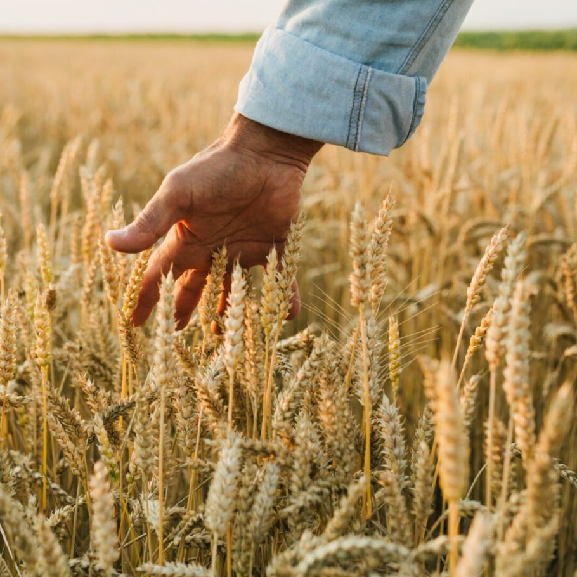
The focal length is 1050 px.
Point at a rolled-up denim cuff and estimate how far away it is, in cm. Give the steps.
Location: (328, 96)
Edge pixels: (248, 73), (421, 120)
Span in pixels = √((421 - 248)² + (120 - 73)²) = 179 px
Actual span ≈ 13.0 cm
Distance = focal length × actual span / span in pixels = 1050 × 13.0 / 179 = 76.3 cm
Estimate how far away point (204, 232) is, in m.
0.835
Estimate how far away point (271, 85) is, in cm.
77.3
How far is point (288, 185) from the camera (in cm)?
81.3
